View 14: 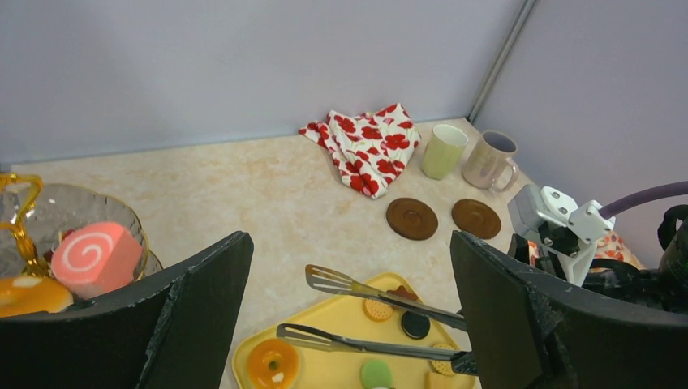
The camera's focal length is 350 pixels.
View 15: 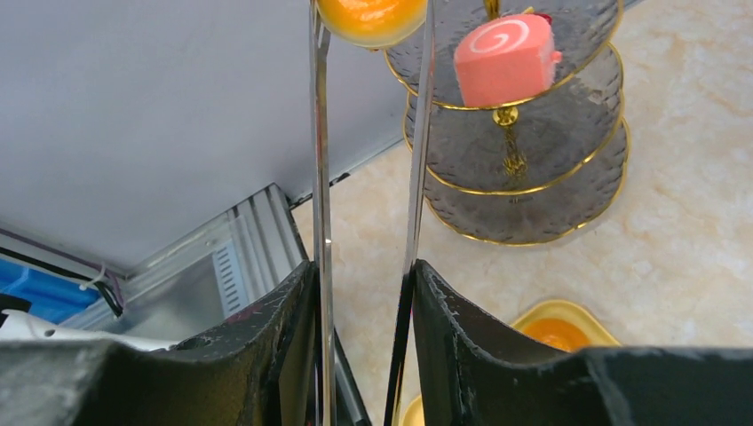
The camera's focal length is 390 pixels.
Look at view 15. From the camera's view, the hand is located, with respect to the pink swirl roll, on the left.
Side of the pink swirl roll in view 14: left.
